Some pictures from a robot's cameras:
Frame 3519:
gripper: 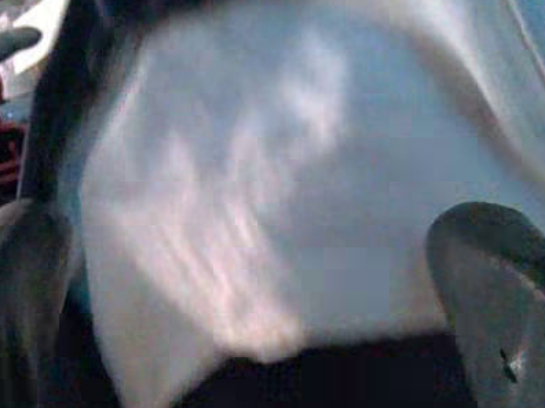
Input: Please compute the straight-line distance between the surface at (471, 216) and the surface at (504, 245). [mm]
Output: about 14 mm
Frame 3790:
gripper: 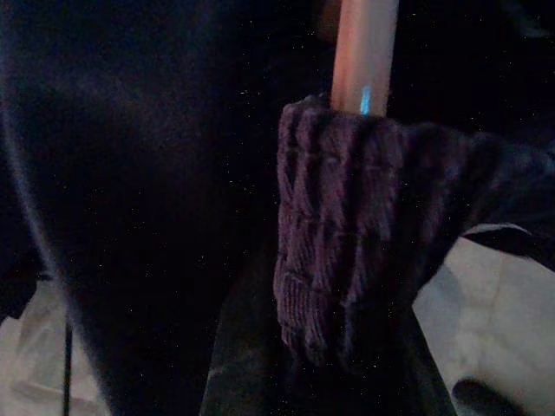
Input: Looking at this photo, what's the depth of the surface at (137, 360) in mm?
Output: about 81 mm
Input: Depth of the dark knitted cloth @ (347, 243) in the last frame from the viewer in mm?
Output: about 55 mm
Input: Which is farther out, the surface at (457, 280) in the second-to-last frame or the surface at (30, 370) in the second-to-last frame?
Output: the surface at (457, 280) in the second-to-last frame
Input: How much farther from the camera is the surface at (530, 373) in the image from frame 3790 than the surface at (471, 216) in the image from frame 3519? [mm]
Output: 467 mm
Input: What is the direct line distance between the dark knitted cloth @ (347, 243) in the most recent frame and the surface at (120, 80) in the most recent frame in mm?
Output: about 58 mm
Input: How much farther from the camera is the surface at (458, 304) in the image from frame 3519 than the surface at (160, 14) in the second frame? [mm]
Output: 22 mm
